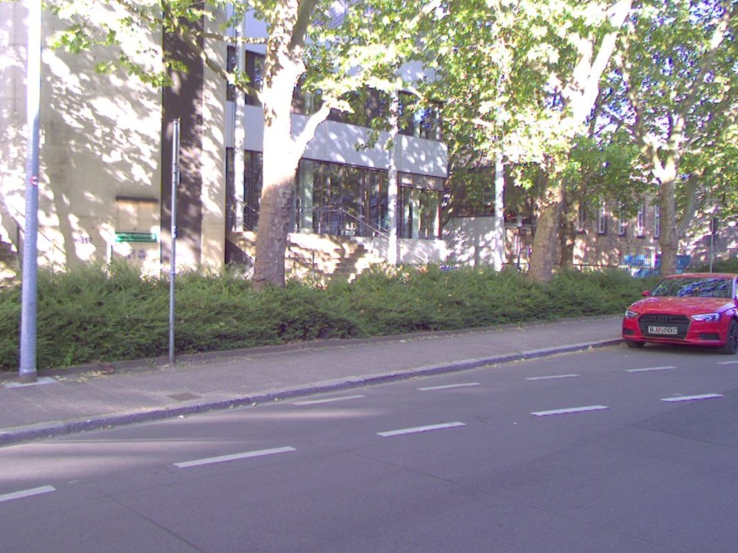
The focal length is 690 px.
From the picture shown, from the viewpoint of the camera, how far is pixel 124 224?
1710cm

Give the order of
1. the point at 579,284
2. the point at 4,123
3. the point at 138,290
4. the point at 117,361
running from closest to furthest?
the point at 117,361
the point at 138,290
the point at 4,123
the point at 579,284

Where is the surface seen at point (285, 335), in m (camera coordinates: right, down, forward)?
(-1.35, 0.91, 10.99)

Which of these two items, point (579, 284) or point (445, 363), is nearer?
point (445, 363)

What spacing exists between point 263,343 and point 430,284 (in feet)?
19.0

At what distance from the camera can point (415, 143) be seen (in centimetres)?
3359

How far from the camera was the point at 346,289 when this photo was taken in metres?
13.7

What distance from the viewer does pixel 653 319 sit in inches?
525

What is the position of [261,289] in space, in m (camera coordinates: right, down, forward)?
(-1.73, 0.20, 10.91)

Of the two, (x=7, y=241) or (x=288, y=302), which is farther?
(x=7, y=241)

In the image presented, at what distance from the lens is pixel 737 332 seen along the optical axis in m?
13.2

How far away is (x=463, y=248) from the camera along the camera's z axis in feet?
150

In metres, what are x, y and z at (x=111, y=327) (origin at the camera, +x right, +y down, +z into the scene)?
(-3.42, 0.66, 8.78)

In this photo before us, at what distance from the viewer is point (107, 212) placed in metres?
16.7

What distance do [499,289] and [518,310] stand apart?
2.50 feet

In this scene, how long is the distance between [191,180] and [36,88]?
1126 centimetres

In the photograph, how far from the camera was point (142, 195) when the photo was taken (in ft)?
56.6

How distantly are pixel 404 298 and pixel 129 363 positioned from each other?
6.28 m

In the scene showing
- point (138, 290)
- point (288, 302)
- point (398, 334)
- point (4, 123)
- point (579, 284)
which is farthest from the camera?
point (579, 284)

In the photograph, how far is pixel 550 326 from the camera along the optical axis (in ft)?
51.5

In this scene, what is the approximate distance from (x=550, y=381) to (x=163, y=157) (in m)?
12.4

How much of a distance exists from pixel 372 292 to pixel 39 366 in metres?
6.87

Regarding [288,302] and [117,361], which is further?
[288,302]
